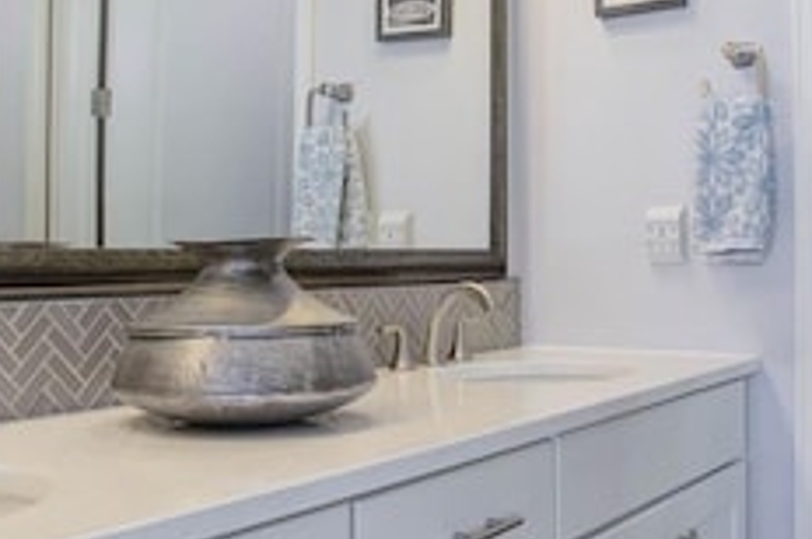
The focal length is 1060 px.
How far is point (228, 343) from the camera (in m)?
1.222
